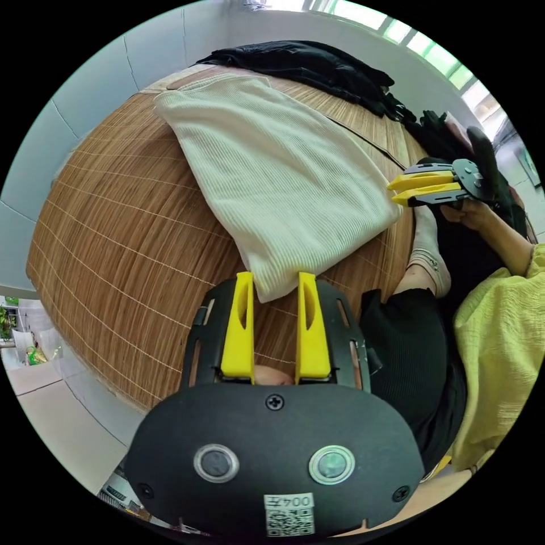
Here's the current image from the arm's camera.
**Question:** How far is the spot at (383, 212) located from the spot at (148, 373) (cm)? Reply in plain English.
**Answer:** Approximately 54.1 centimetres.

**Question:** The spot at (206, 231) or the spot at (404, 353): which one is nearer the camera? Reply in plain English.
**Answer:** the spot at (404, 353)

**Question:** I want to know how far the spot at (148, 373) is from the camera. (in cm) Reply in plain English.
**Answer:** I'd say 20.5 centimetres.

**Question:** How much distance separates the camera from the spot at (219, 260) (cm)? Reply in plain English.
**Answer:** The camera is 25.8 centimetres from the spot at (219, 260).

**Question:** distance camera the spot at (269, 338)
(in cm) Reply in plain English.
**Answer:** The camera is 25.0 centimetres from the spot at (269, 338).

**Question:** Could you estimate how far the spot at (193, 200) is from the camera (cm)? Reply in plain English.
**Answer:** The camera is 26.2 centimetres from the spot at (193, 200).

